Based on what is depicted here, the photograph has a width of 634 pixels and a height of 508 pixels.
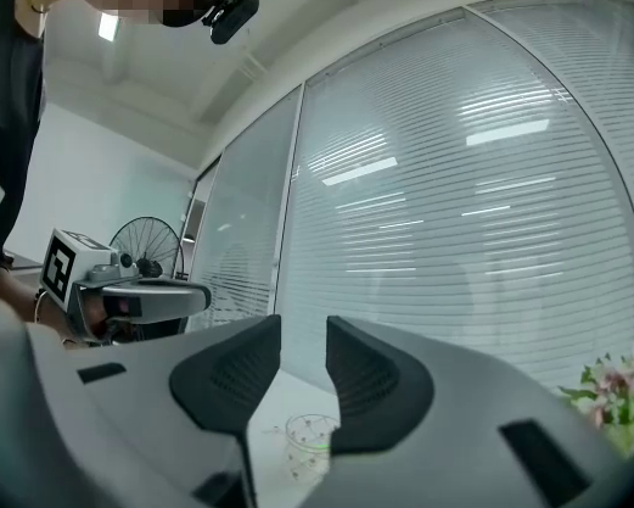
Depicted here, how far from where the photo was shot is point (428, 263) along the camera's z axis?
0.422 m

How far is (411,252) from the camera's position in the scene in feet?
1.477

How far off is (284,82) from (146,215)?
75.71 inches

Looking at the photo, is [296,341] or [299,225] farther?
[299,225]

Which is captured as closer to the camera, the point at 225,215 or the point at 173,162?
the point at 225,215

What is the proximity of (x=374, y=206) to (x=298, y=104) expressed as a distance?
83.3 cm

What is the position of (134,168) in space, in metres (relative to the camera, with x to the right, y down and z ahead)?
(-2.064, -0.903, 1.362)

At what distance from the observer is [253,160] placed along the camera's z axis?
1.015 metres

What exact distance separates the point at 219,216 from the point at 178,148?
5.643 feet

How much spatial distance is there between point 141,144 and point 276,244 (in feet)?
7.894

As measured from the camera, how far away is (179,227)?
176.7 centimetres

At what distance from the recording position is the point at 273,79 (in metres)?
1.224

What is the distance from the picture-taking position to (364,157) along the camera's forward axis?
22.57 inches

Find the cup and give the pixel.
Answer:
[307, 444]

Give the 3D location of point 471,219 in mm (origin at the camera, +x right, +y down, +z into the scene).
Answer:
(371, -69, 369)

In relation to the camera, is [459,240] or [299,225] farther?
[299,225]

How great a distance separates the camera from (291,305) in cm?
64.4

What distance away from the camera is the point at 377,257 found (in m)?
0.502
